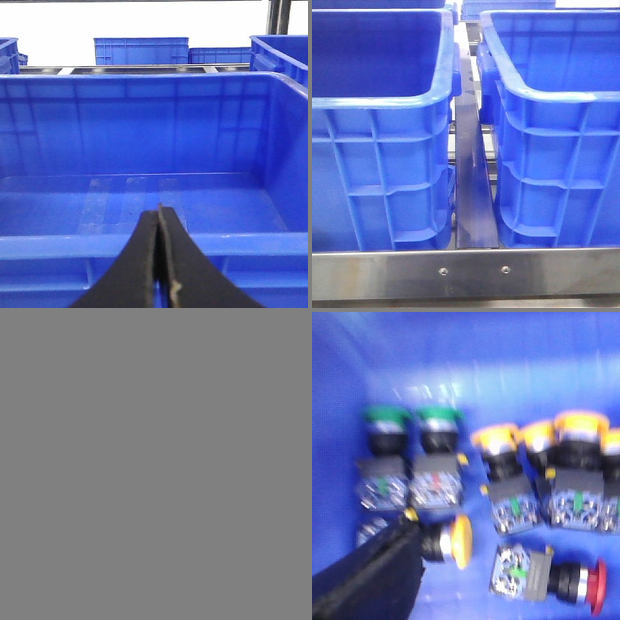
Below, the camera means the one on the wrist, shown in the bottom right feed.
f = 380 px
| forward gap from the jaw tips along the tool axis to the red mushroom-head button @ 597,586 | 12.0 centimetres |
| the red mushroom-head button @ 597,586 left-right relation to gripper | Right |
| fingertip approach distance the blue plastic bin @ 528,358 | 20.7 centimetres |
